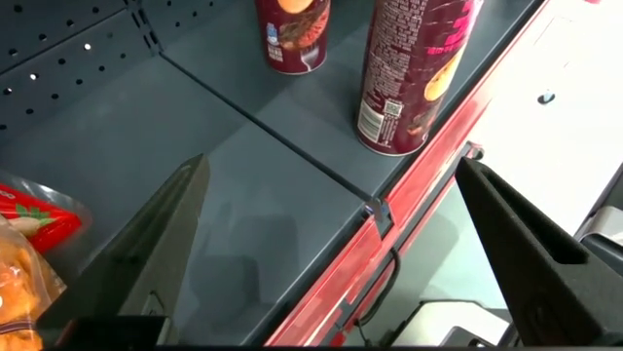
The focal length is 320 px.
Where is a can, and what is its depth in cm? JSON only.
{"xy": [293, 19], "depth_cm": 28.3}
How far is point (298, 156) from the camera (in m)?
0.28
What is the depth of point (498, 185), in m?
0.11
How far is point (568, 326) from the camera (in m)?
0.08
